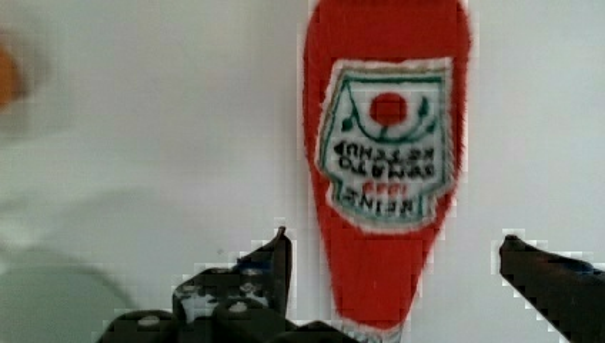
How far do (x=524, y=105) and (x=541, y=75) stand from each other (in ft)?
0.058

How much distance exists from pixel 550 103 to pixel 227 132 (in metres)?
0.159

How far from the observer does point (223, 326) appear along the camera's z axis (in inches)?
3.85

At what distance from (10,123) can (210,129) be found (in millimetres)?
98

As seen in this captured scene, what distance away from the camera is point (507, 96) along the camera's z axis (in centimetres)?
21.8

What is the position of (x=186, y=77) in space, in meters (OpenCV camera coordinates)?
(-0.061, -0.044, 0.218)

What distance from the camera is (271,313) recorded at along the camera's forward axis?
0.101m

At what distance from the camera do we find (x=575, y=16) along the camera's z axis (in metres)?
0.221

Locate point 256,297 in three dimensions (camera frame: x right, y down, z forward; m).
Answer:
(-0.013, 0.033, 0.110)

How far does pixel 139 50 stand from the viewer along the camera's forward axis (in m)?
0.218

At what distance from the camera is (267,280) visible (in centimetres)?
11.8

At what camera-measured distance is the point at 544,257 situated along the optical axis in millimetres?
145

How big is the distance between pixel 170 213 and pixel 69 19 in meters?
0.110

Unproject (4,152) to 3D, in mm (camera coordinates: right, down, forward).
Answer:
(-148, -7, 215)

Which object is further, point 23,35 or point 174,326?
point 23,35

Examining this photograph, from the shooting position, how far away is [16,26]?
0.721 feet

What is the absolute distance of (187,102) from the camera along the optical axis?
0.216m

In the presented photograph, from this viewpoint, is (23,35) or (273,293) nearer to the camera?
(273,293)

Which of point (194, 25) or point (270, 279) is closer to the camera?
point (270, 279)

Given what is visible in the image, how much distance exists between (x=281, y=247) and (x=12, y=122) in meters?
0.163
